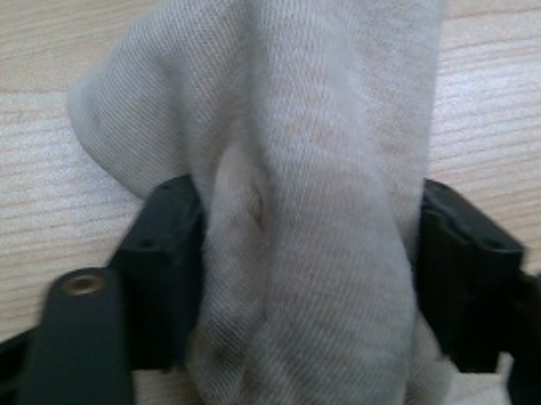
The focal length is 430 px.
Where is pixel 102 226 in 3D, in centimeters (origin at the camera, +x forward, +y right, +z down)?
(10.7, -4.2, 0.6)

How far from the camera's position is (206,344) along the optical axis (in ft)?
0.270

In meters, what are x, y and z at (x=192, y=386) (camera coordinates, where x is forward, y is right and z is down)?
(0.101, -0.018, 0.043)

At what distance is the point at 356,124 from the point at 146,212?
0.136 feet

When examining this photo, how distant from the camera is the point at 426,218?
0.278 ft

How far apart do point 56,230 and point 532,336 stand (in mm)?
101

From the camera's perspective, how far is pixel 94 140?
3.80 inches

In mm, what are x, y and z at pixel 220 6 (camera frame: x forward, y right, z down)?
(79, -9, -36)

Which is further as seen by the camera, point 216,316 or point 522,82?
point 522,82

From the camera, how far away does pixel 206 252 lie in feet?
0.271

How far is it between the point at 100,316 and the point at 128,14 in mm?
84

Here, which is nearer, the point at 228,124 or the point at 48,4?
the point at 228,124

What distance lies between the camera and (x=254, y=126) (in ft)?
0.253

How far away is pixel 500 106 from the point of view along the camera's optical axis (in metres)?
0.117

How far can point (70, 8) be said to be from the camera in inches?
4.36

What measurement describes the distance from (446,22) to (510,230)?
0.190 feet

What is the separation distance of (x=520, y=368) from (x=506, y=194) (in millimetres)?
58

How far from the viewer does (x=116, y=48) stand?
0.089 meters

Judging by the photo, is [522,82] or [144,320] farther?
[522,82]

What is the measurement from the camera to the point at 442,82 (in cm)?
11.6
